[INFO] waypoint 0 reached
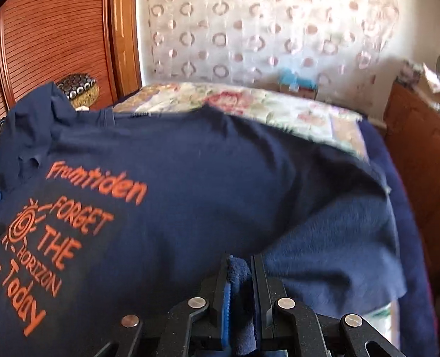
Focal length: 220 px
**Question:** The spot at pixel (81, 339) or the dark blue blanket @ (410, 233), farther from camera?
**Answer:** dark blue blanket @ (410, 233)

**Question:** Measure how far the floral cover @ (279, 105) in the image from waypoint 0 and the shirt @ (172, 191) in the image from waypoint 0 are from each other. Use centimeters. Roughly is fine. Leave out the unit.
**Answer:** 103

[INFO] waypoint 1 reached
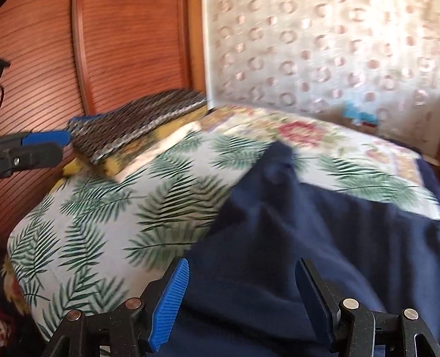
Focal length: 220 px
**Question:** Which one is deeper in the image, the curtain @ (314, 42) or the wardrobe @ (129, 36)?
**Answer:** curtain

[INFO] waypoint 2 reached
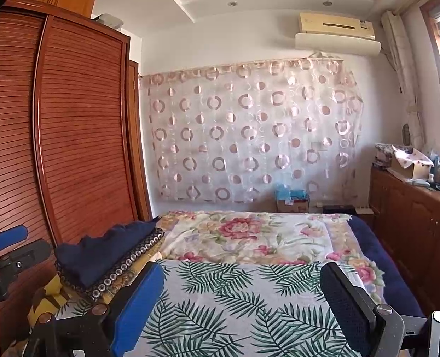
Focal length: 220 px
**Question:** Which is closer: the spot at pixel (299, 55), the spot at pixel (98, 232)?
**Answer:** spot at pixel (98, 232)

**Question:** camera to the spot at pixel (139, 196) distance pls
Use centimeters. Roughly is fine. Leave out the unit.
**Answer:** 152

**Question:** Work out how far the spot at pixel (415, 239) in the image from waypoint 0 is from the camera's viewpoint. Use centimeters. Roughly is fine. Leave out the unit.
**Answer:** 43

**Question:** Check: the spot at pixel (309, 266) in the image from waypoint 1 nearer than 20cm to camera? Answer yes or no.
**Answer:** Yes

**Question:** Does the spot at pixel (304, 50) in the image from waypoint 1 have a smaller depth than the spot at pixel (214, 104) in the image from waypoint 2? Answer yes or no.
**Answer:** Yes

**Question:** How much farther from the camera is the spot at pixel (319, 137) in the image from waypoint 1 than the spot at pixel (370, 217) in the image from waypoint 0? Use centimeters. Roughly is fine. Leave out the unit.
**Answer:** 96

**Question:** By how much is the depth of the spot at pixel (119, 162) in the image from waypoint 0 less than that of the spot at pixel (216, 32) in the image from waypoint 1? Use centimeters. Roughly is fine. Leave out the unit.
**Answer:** 164

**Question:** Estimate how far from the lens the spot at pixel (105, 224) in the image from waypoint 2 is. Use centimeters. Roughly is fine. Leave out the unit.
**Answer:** 117

